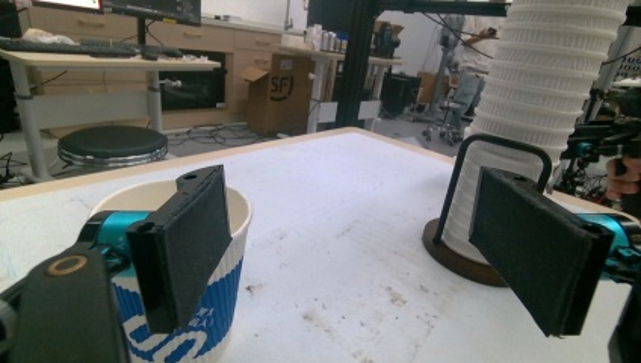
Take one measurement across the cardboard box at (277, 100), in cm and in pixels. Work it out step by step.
Actual size ≈ 60.0 cm
Endpoints: (277, 55), (277, 132)
Size in the image = 132 - 55 = 77 px
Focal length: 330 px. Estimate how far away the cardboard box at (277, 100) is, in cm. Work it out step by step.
Distance = focal length · actual size / size in the image = 330 · 60.0 / 77 = 257.1 cm
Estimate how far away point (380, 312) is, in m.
0.249
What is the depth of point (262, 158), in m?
0.517
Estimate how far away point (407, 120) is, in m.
3.960
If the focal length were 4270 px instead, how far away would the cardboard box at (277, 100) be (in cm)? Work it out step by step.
Distance = focal length · actual size / size in the image = 4270 · 60.0 / 77 = 3327.3 cm
